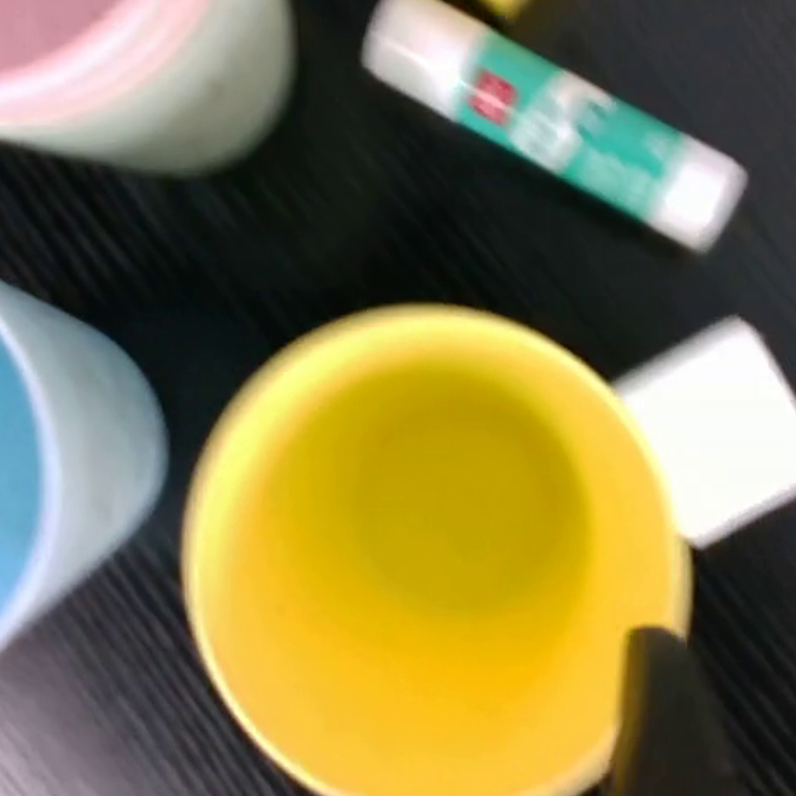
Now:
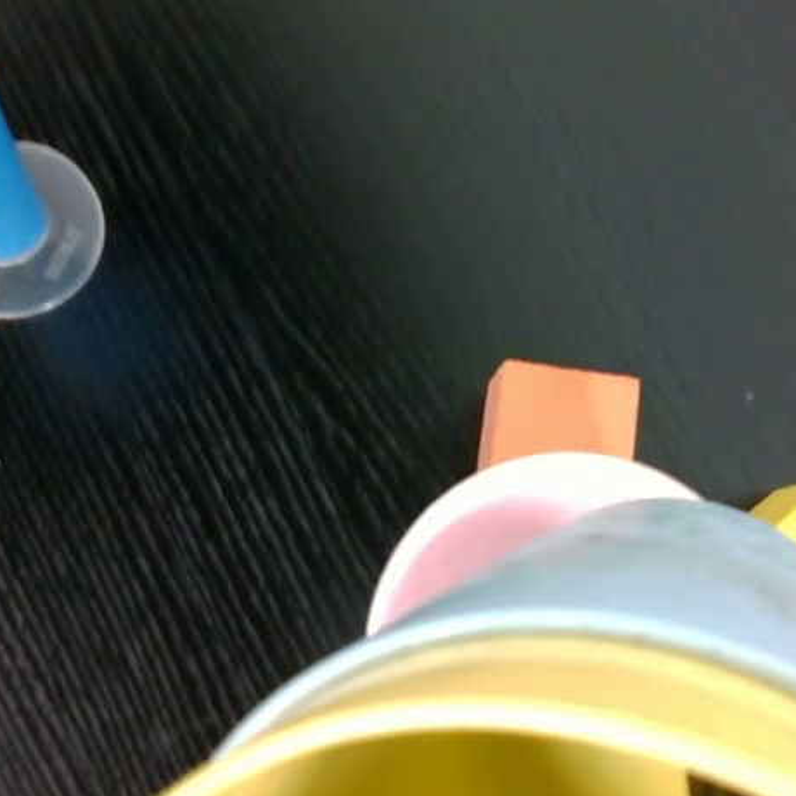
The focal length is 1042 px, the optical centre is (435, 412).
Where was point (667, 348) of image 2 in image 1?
out of view
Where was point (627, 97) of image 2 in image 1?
out of view
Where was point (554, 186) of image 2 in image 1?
out of view
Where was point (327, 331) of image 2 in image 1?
out of view
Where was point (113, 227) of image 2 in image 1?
out of view
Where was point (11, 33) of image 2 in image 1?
out of view
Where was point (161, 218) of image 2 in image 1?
out of view
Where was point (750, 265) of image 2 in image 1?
out of view
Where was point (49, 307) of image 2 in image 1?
out of view
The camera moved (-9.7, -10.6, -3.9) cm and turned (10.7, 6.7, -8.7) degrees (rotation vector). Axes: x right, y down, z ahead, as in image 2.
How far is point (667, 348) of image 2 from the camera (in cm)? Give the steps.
In image 1: out of view, so can't triangulate
Depth ≈ 30.3 cm
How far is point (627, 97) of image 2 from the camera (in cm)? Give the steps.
In image 1: out of view, so can't triangulate
Depth ≈ 31.5 cm
